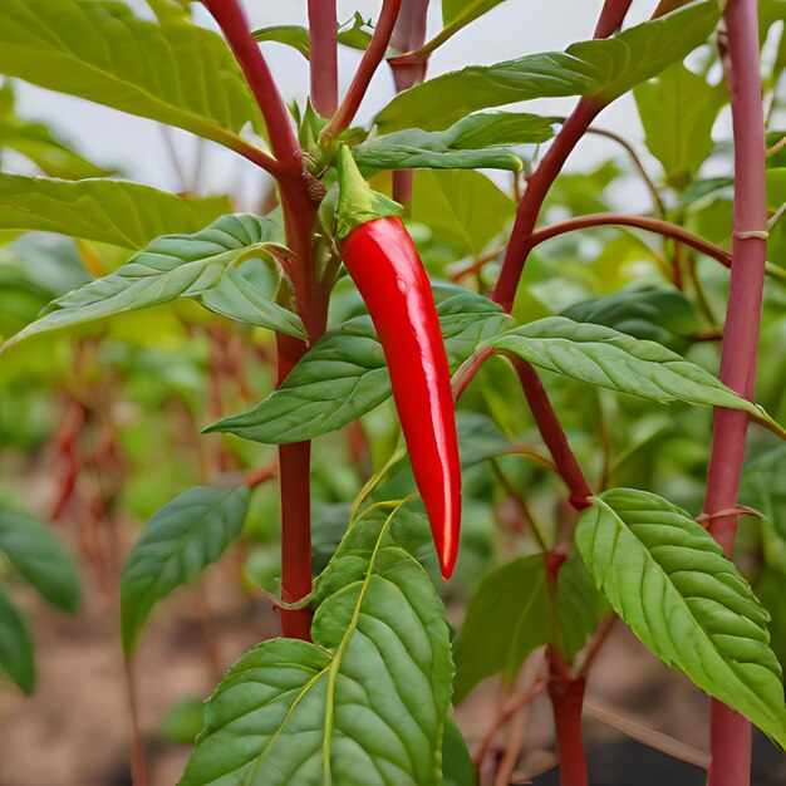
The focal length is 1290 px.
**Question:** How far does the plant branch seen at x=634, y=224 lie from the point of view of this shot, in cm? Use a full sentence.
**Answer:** The plant branch seen at x=634, y=224 sits 35.0 centimeters from the camera.

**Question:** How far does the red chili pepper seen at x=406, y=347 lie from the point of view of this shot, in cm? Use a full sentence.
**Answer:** The red chili pepper seen at x=406, y=347 sits 27.5 centimeters from the camera.

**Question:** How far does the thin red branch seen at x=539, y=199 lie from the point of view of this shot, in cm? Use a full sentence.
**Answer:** The thin red branch seen at x=539, y=199 sits 34.3 centimeters from the camera.

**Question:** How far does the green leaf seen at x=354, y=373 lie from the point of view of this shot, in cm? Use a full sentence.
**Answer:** The green leaf seen at x=354, y=373 sits 30.0 centimeters from the camera.

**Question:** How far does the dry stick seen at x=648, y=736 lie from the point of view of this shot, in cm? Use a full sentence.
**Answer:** The dry stick seen at x=648, y=736 sits 44.0 centimeters from the camera.

